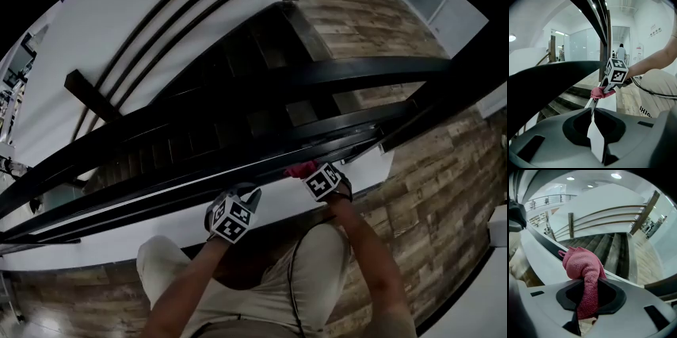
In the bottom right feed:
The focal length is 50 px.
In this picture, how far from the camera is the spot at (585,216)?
Approx. 138.4cm

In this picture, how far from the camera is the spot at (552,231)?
Approx. 288.2cm

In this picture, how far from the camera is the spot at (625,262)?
Approx. 63.8cm

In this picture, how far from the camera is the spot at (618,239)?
Approx. 112.2cm

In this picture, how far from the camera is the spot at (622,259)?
Approx. 77.0cm

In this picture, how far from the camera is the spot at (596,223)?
Approx. 143.3cm

